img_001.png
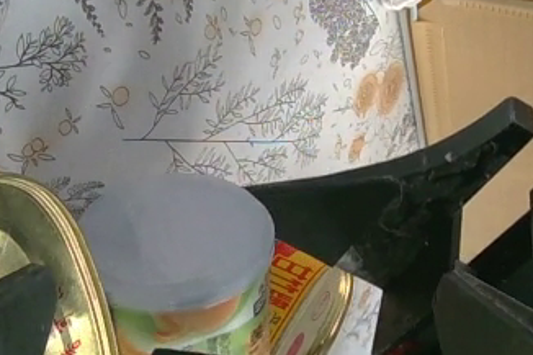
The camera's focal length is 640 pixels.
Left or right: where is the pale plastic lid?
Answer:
Left
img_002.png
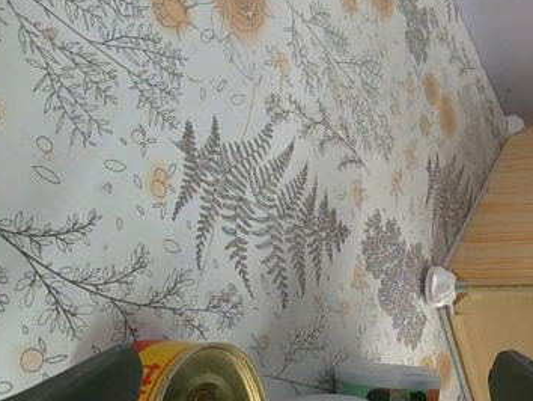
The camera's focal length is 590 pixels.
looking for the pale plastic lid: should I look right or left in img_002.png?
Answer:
Right
